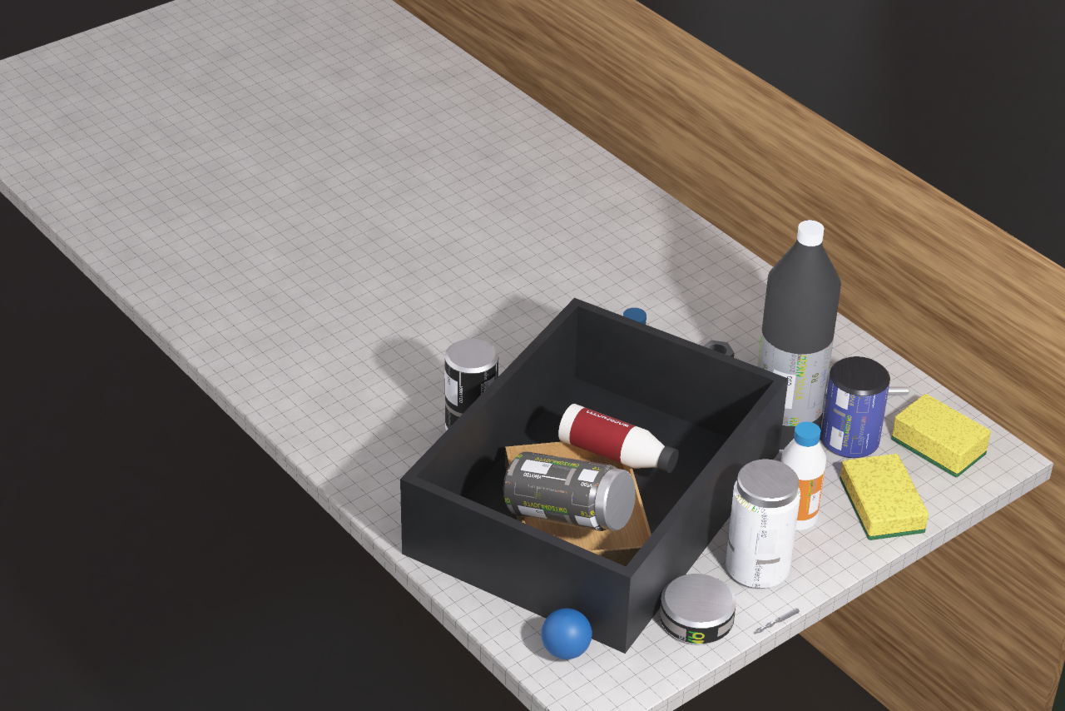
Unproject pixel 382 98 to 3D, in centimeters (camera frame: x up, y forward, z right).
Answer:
(39.5, 326.3, -23.1)

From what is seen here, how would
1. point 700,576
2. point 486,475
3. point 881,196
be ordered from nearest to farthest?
point 700,576
point 486,475
point 881,196

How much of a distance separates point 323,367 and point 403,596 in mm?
843

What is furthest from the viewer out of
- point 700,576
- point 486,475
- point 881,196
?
point 881,196

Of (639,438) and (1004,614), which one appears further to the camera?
(1004,614)

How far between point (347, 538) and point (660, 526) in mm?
1330

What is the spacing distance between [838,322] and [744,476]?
51.8 centimetres

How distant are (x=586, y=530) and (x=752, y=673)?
0.968 m

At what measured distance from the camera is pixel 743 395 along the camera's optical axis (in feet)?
8.568

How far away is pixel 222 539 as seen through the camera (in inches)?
141.88

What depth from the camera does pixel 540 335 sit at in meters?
2.628

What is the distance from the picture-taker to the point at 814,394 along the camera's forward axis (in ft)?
8.546

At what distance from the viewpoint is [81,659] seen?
338.5cm

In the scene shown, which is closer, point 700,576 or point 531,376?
point 700,576

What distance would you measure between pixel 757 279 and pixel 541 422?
0.432m

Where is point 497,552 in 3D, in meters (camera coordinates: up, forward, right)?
(-0.223, 2.401, -0.039)

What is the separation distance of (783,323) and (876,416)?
0.181m

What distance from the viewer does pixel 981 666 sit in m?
3.107

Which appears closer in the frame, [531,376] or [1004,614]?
[531,376]

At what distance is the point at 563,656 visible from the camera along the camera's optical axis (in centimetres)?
234.8

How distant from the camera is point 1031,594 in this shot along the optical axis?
9.686 ft

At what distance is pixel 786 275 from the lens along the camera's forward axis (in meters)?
2.511

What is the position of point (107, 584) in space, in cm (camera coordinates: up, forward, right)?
(-37.9, 351.6, -70.5)
